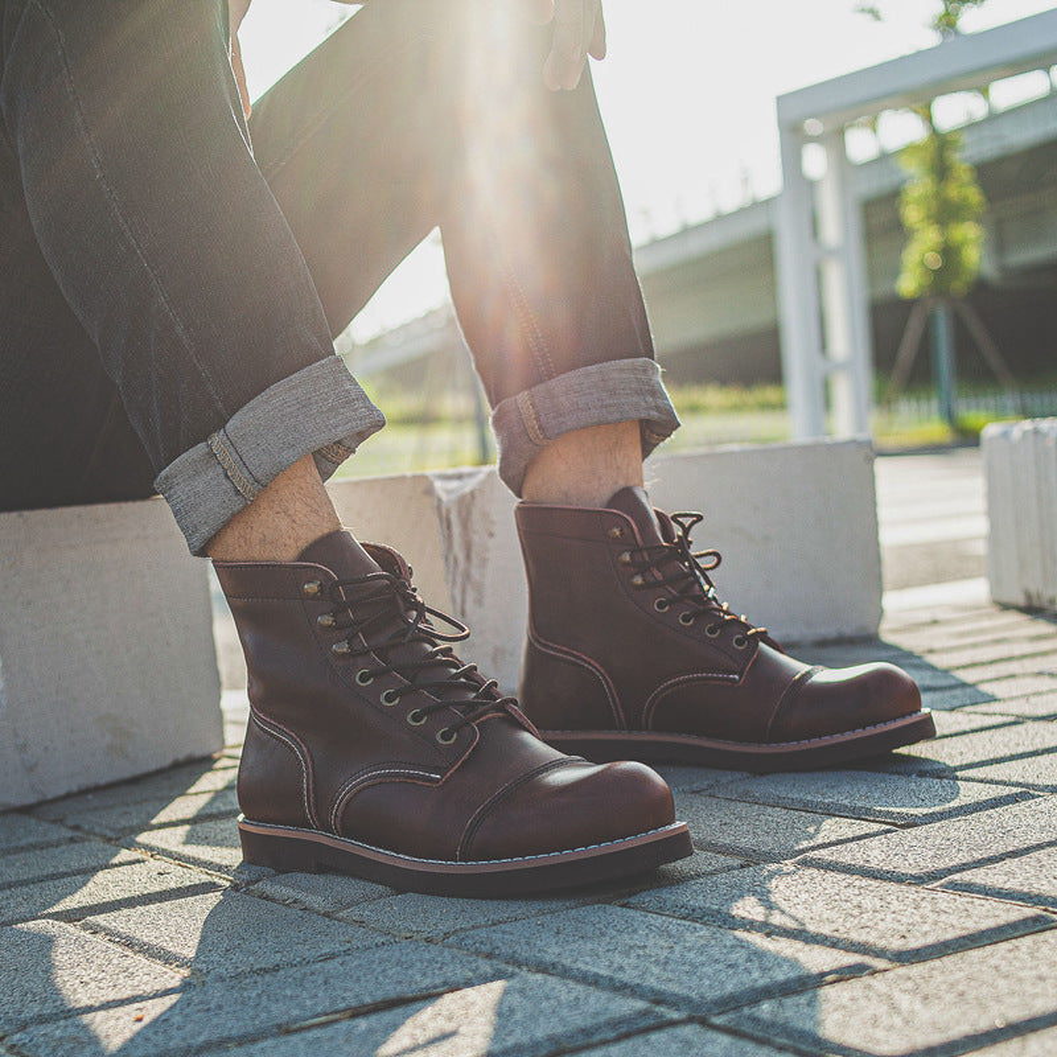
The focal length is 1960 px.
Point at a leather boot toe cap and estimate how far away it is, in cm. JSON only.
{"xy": [570, 810], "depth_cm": 117.1}
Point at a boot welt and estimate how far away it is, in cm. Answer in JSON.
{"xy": [453, 872], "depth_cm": 118.3}
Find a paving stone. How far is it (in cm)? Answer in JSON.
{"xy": [662, 954], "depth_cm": 103.9}
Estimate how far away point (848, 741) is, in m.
1.400
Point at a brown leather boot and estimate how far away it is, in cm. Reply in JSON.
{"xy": [412, 745], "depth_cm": 124.6}
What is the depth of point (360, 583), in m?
1.280
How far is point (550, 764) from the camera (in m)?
1.220
